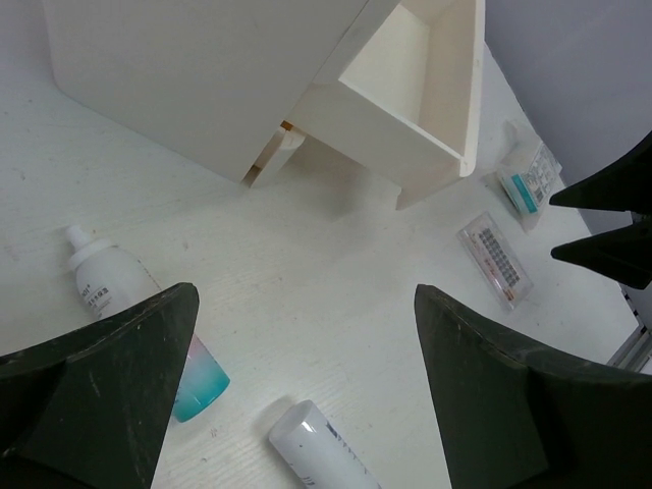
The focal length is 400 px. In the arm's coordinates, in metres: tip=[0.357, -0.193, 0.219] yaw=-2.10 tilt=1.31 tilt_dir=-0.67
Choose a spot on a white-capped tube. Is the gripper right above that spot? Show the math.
White-capped tube: at (307, 440)
Spot straight below the gripper: (203, 349)
Offset right in the picture: about 0.082 m
Offset up in the picture: about -0.061 m
Picture right, in the arm's axes = (cos(yaw), sin(yaw)) = (cos(-2.10), sin(-2.10)) = (-0.505, -0.863)
Picture up, in the arm's axes = (-sin(yaw), cos(yaw)) = (0.863, -0.505)
Move = offset right * picture right + offset up * picture up = 0.082 * (-0.505, -0.863) + (-0.061) * (0.863, -0.505) = (-0.094, -0.040) m
New position = tip + move = (0.357, -0.193) + (-0.094, -0.040) = (0.263, -0.233) m
Length of the move = sqrt((-0.094)^2 + (-0.040)^2) = 0.102 m
Lined up (within 0.02 m)? 0.102 >= 0.02, so no
